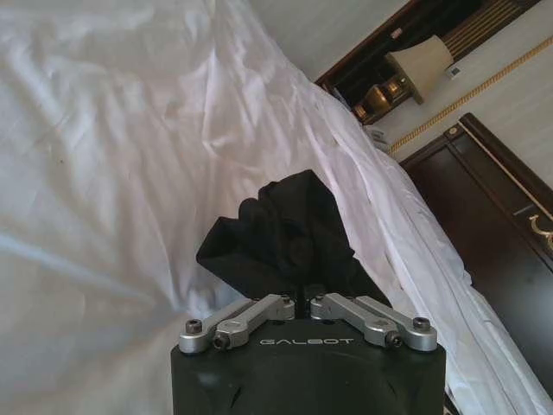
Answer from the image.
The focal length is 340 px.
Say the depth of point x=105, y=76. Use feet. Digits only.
1.1
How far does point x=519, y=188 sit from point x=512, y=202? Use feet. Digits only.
0.3
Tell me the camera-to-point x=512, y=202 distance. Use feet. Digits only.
5.7
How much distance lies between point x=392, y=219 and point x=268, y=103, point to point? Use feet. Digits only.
1.6
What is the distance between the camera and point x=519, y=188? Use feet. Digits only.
5.7
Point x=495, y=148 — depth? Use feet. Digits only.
6.3
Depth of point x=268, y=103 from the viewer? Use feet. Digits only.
2.3
